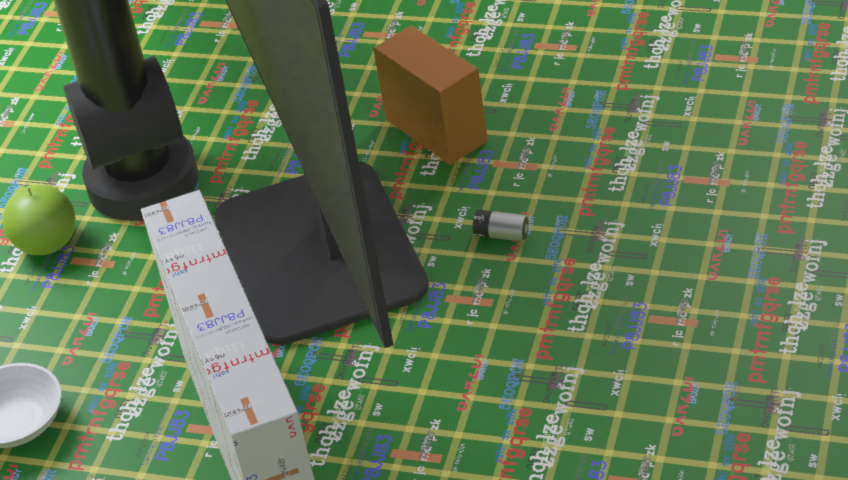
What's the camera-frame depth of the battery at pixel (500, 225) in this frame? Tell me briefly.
196 centimeters.

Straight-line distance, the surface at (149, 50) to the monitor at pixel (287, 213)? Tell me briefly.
35 centimeters or so.

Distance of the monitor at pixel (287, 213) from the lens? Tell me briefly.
Maybe 203 centimeters.

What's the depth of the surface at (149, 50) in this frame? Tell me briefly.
Estimated at 228 centimeters.

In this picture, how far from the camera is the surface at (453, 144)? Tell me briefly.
206 centimeters, roughly.

